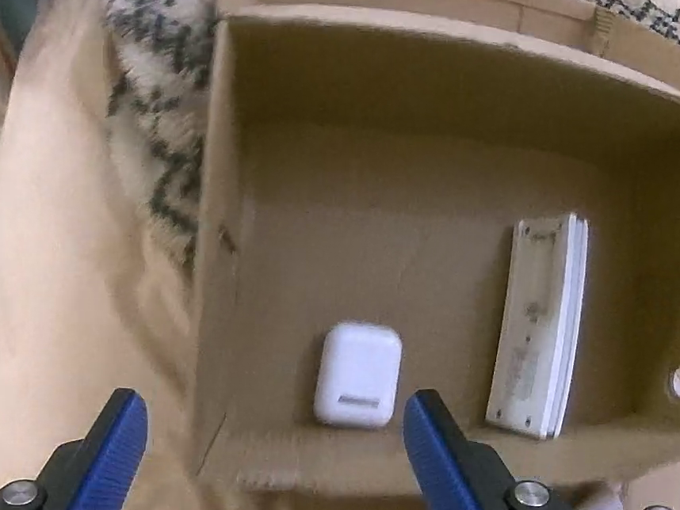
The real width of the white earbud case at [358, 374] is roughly 4 cm.
